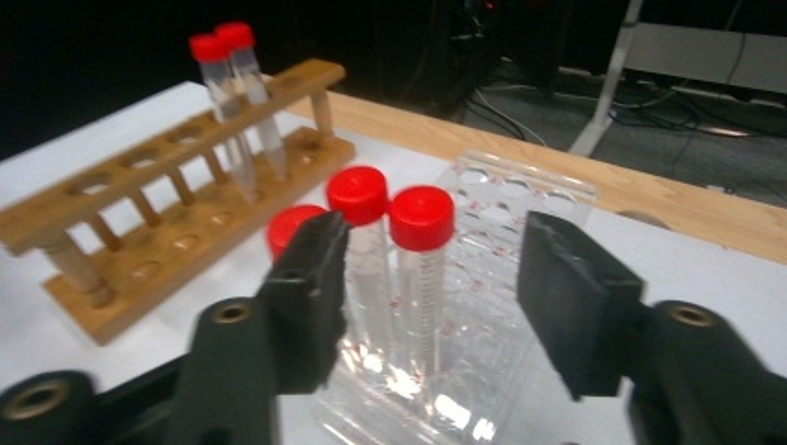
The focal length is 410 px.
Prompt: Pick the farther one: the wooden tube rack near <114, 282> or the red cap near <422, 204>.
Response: The wooden tube rack.

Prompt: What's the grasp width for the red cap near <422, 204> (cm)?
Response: Approximately 1.9 centimetres.

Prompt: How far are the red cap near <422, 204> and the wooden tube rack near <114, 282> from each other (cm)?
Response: Approximately 23.3 centimetres.

